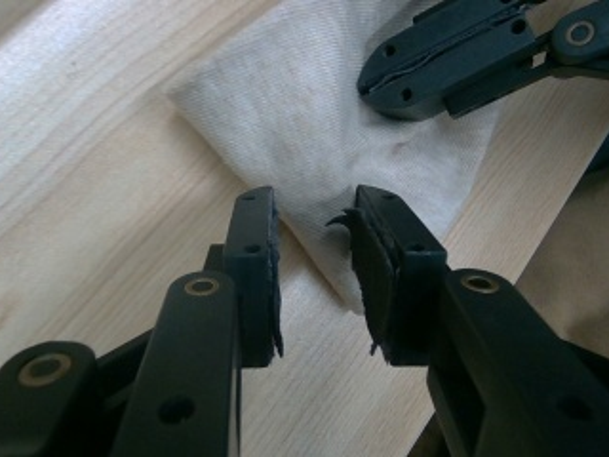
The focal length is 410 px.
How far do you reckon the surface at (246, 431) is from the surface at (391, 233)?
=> That's roughly 7.8 cm.
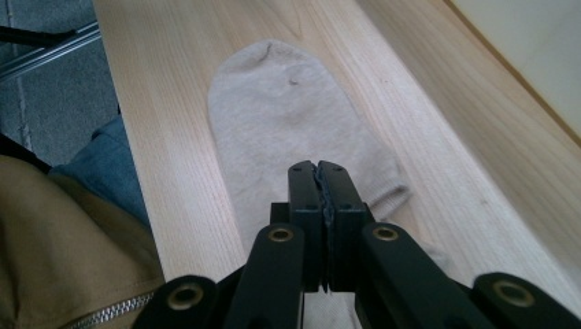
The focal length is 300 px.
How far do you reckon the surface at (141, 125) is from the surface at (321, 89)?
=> That's roughly 11.3 cm.
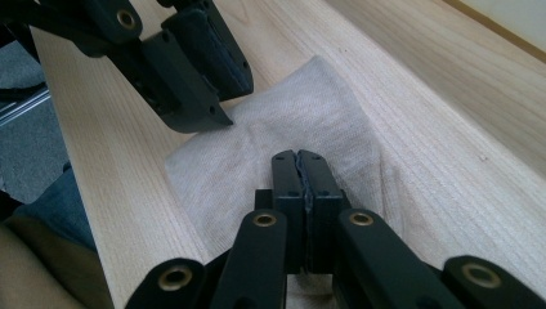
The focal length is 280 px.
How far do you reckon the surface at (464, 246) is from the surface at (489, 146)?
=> That's roughly 4.4 cm.
